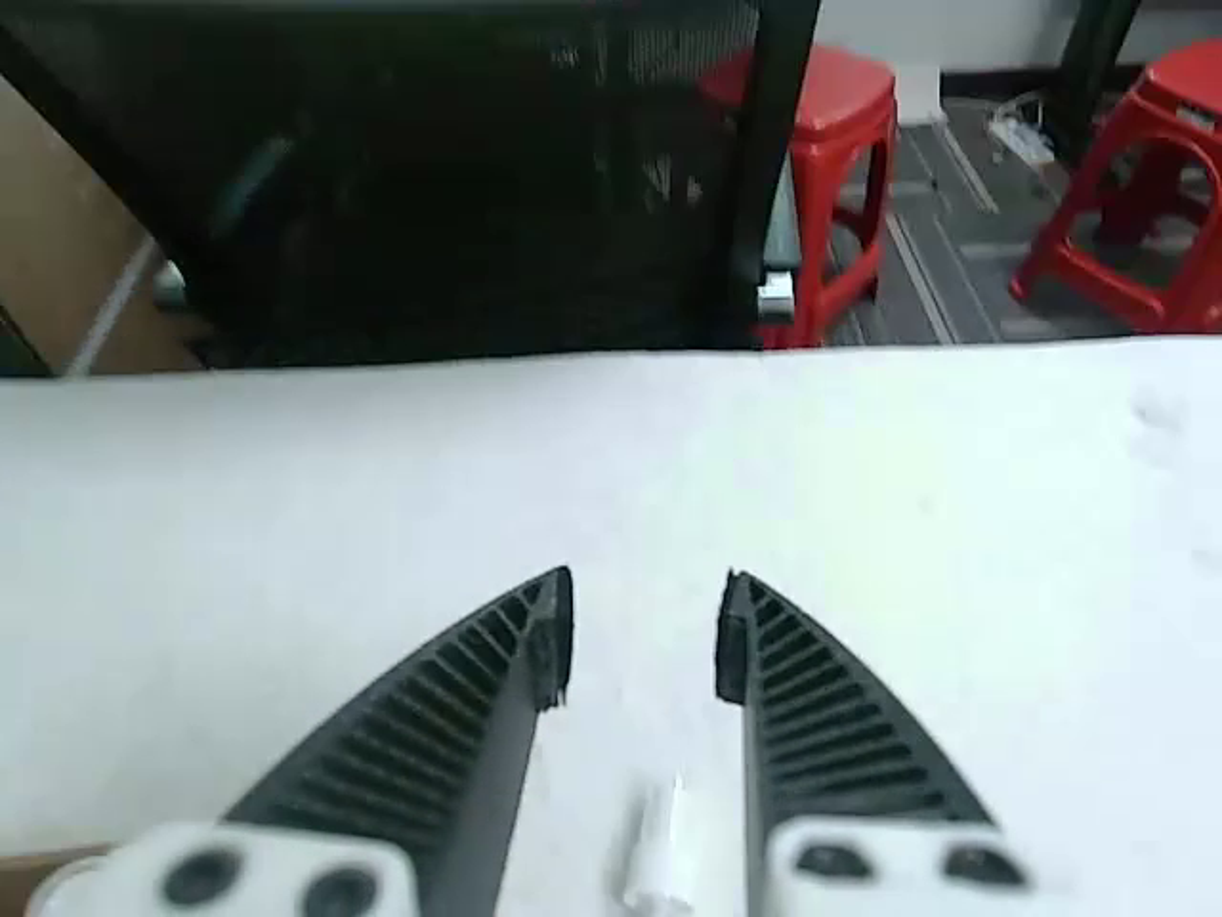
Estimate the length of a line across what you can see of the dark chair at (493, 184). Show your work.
True size ≈ 44.2 cm
Edge pixels: (107, 184), (776, 184)
Size in the image = 776 - 107 = 669 px
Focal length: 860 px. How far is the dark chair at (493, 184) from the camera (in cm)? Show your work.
Depth = focal length * true size / size in the image = 860 * 44.2 / 669 = 56.8 cm
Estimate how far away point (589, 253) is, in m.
0.623
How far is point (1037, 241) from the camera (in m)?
1.669
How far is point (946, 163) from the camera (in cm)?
204.6
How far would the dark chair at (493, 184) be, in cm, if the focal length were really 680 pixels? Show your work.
Depth = focal length * true size / size in the image = 680 * 44.2 / 669 = 44.9 cm
